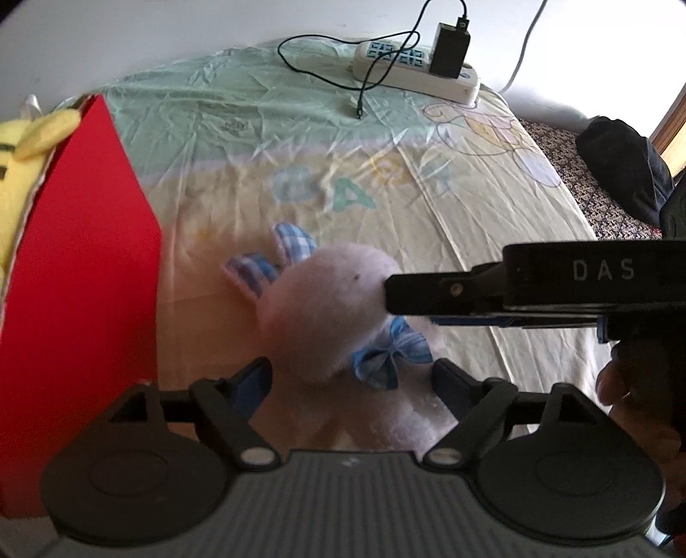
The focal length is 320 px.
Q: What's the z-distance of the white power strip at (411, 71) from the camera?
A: around 12.6 inches
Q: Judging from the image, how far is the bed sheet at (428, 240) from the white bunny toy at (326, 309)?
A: around 5.2 inches
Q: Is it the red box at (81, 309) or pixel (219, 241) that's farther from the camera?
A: pixel (219, 241)
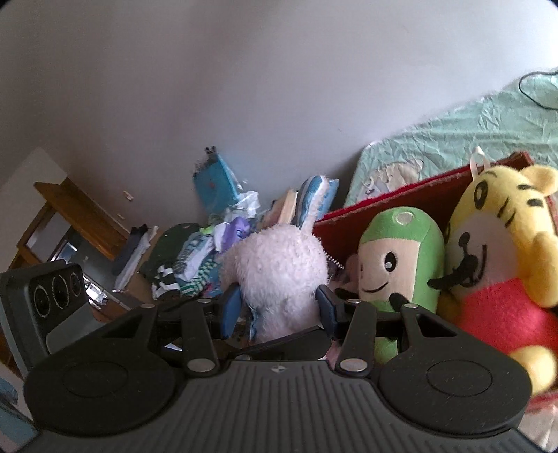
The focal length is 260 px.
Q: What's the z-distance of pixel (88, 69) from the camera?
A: around 29.5 inches
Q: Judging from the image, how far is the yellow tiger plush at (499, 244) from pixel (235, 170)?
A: around 34.4 inches
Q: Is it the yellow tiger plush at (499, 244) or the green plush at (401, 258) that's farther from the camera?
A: the green plush
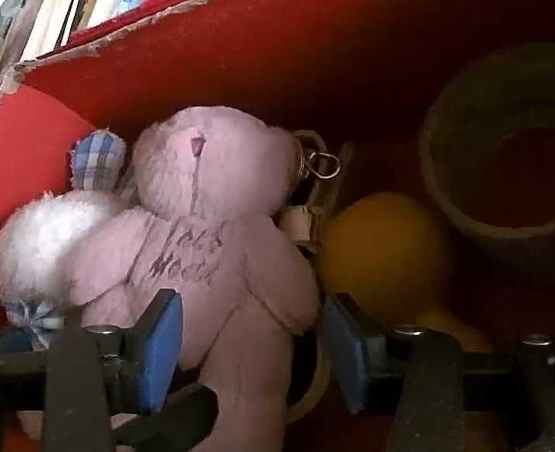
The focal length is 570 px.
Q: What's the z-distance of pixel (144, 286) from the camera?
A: around 8.5 inches
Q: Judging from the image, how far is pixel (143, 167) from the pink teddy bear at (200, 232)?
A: around 1.4 inches
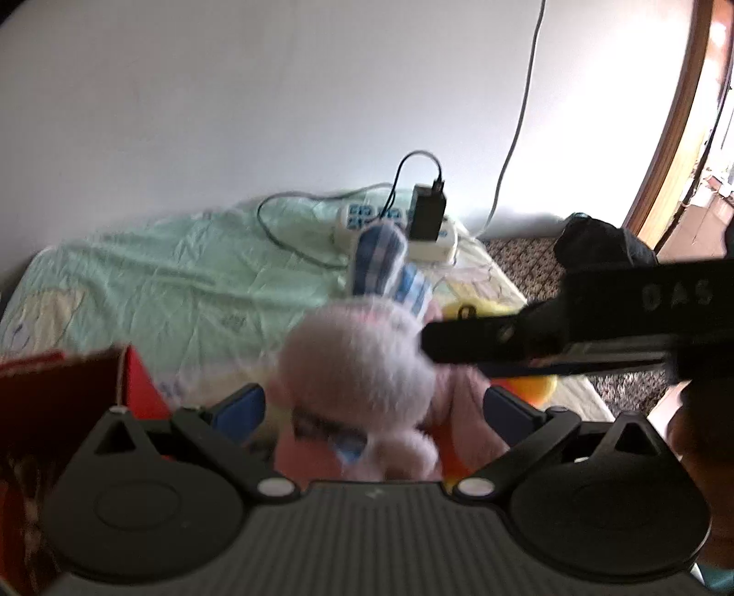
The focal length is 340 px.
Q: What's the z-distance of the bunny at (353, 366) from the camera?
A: around 5.0 inches
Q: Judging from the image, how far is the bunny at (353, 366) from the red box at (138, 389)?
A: around 4.9 inches
